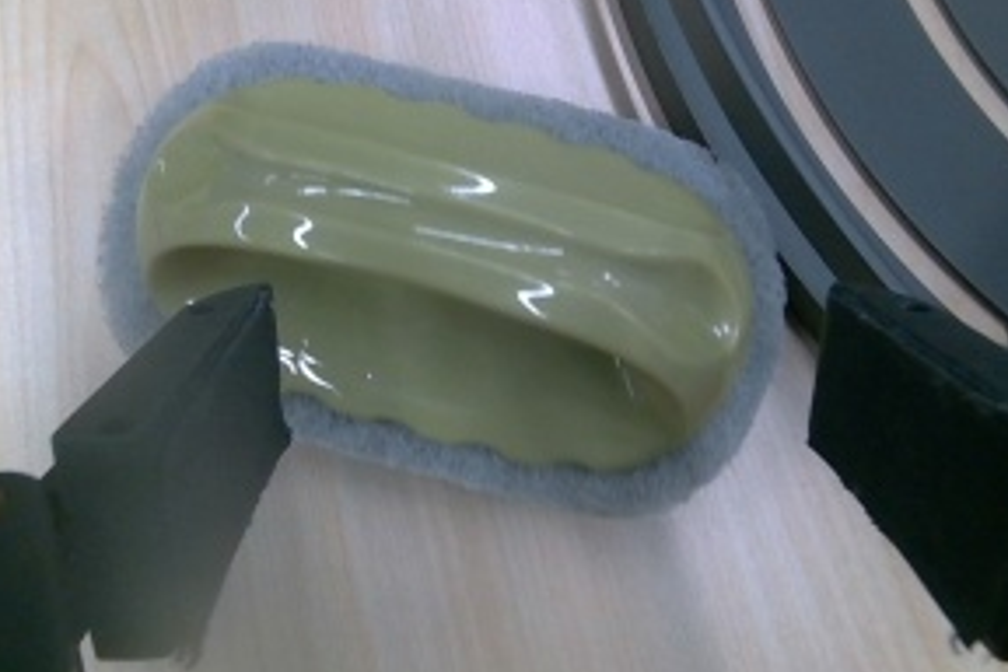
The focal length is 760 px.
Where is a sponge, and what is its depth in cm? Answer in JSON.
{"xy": [509, 250], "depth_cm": 12.6}
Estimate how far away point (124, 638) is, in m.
0.070
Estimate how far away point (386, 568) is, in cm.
16.4
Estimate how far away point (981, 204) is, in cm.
17.5
